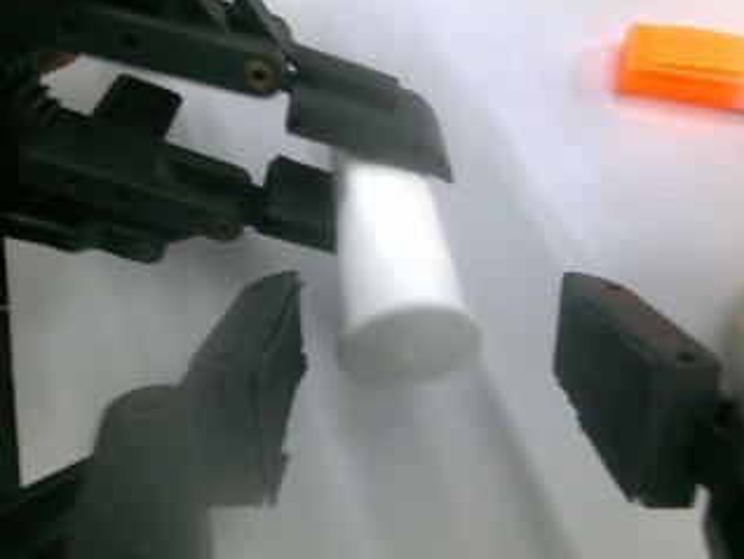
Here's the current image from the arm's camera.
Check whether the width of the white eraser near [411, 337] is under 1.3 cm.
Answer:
no
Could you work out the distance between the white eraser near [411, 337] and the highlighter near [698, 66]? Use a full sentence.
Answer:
The highlighter near [698, 66] lies at a distance from the white eraser near [411, 337] of about 14.9 cm.
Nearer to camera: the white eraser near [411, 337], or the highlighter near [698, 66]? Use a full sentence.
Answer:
The nearer to the camera, of the white eraser near [411, 337] and the highlighter near [698, 66], is the white eraser.
